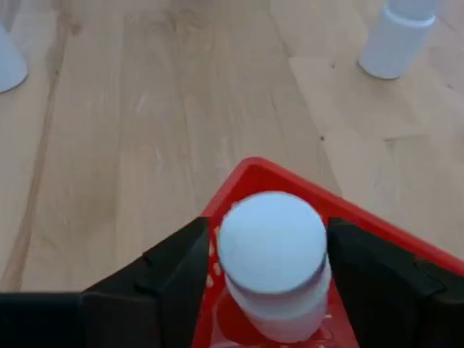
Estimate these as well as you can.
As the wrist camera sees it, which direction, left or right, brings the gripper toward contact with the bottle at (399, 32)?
right

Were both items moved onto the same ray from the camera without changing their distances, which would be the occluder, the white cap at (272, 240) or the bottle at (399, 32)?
the white cap

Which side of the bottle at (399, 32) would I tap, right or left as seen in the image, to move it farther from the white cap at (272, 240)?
left

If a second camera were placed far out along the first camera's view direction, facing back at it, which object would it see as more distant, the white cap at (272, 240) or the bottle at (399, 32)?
the white cap

